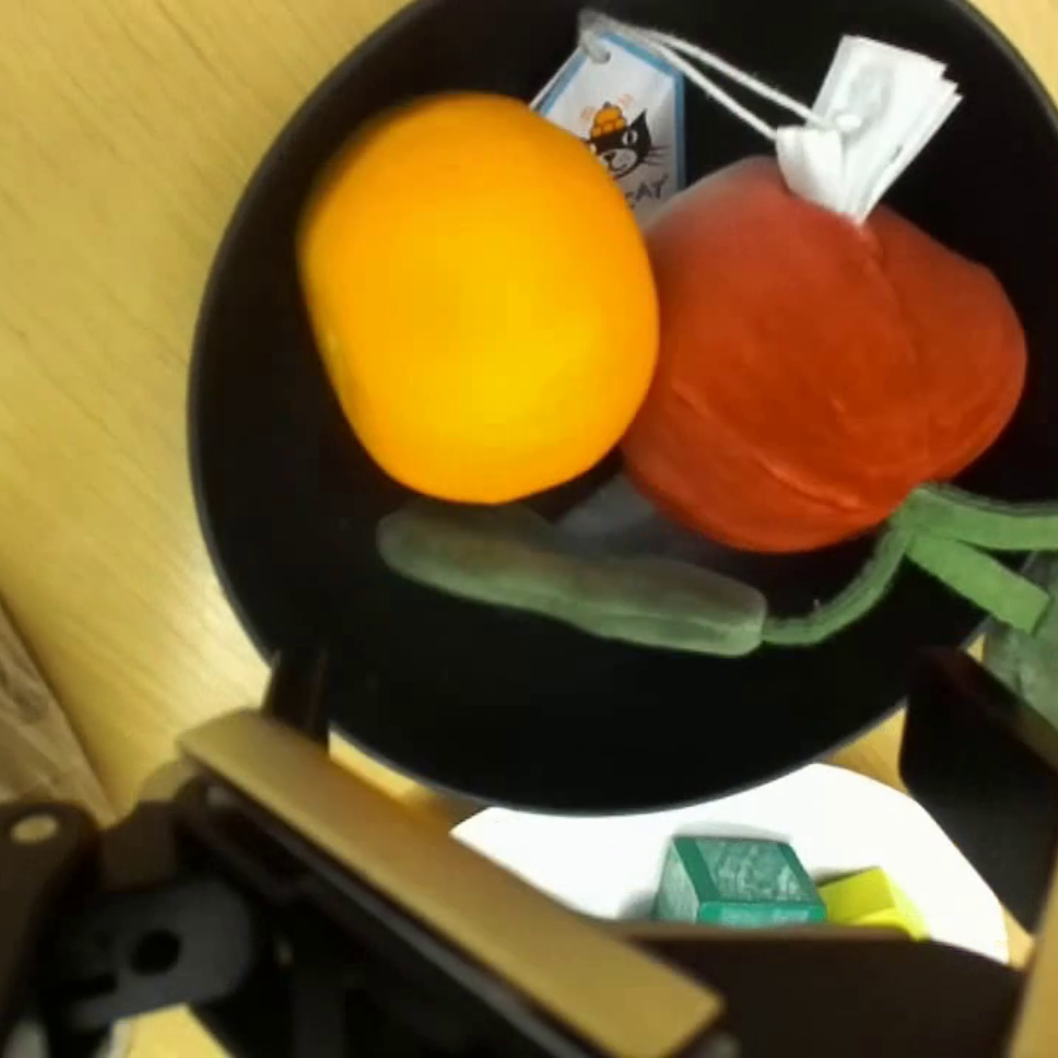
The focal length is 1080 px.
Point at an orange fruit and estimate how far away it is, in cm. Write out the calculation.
Position in the image: (468, 240)
Edge pixels: (407, 106), (554, 484)
Apparent size = sqrt((554 - 407)^2 + (484 - 106)^2) = 406 px
Real size ≈ 7.1 cm
Distance = focal length * real size / apparent size = 1080 * 7.1 / 406 = 18.9 cm
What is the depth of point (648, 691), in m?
0.257
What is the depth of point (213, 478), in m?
0.200
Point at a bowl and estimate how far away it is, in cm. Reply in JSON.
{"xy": [547, 717], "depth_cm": 25.4}
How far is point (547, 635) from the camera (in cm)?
26.9
